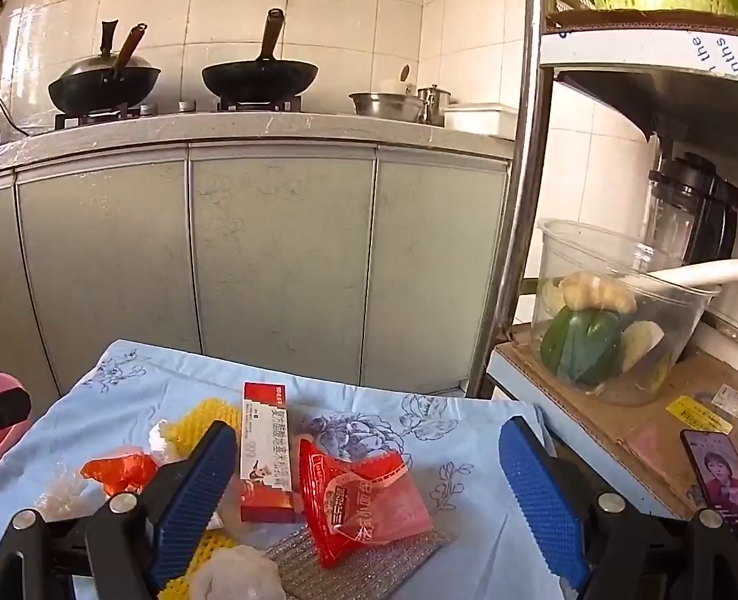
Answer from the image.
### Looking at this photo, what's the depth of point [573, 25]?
~288 mm

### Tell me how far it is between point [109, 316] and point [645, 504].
~940 mm

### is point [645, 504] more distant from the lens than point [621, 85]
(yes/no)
No

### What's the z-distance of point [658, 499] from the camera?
~240 mm

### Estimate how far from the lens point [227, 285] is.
~791 mm

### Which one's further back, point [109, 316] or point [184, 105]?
Point [184, 105]

